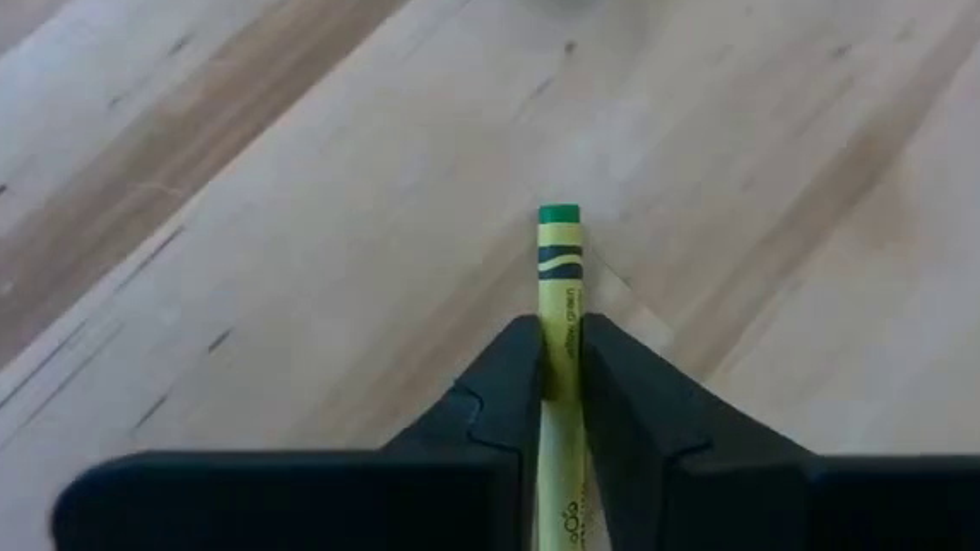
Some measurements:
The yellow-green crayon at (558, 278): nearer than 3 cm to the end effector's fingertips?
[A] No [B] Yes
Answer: [B]
